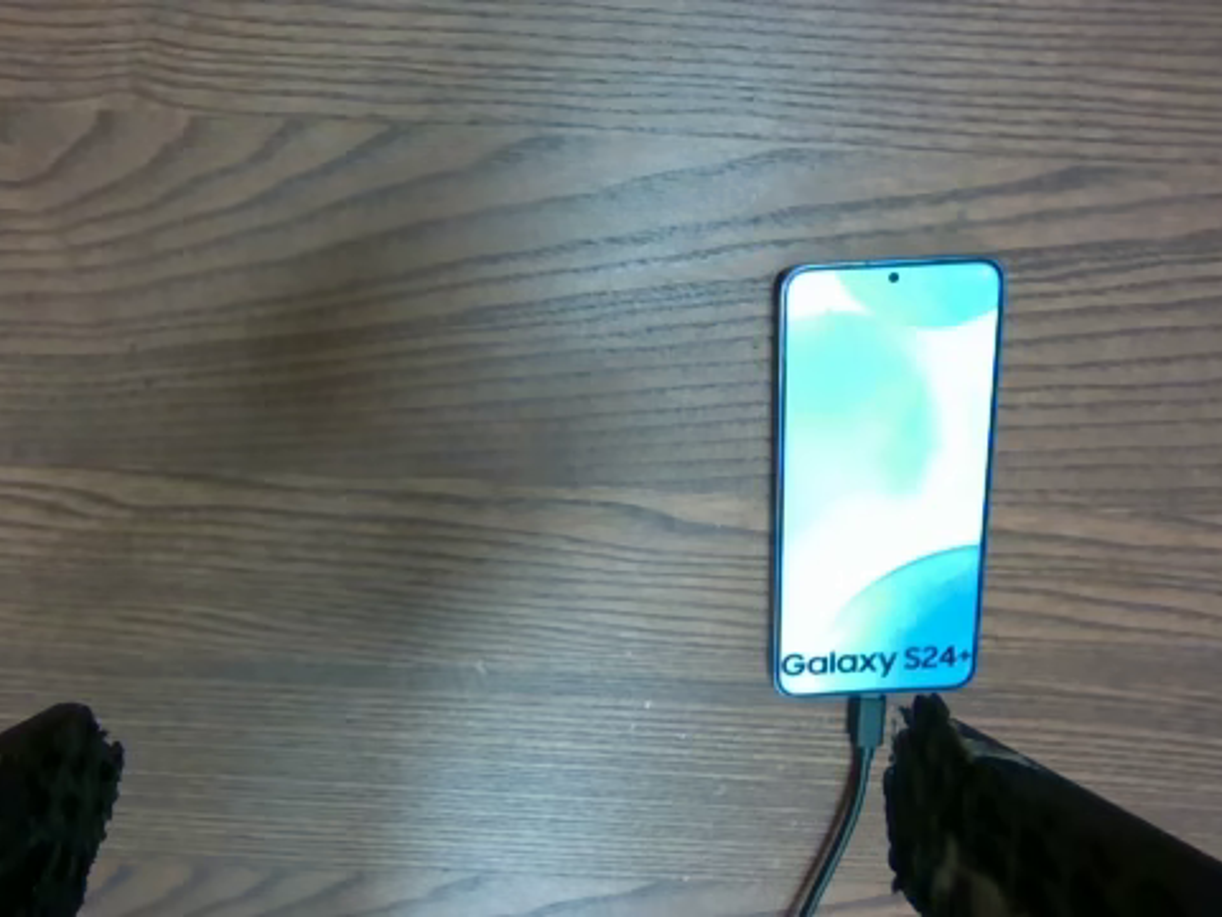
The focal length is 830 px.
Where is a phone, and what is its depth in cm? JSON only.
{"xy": [892, 322], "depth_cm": 27.7}
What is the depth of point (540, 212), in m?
0.277
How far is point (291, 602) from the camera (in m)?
0.305
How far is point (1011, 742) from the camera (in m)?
0.323
